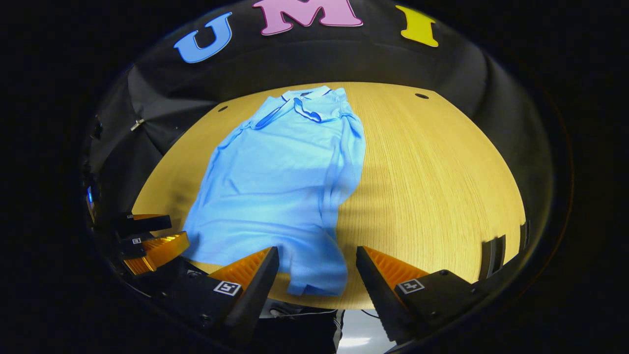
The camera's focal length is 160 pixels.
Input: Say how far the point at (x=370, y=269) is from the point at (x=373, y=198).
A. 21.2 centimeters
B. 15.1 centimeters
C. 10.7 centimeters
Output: C
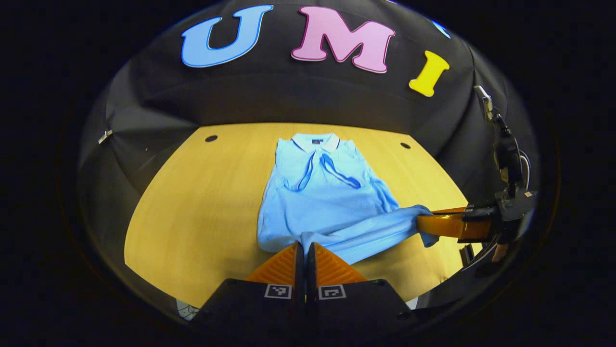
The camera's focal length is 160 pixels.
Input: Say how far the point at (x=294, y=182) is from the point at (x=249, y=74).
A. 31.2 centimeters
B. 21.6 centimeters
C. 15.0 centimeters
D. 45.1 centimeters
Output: D
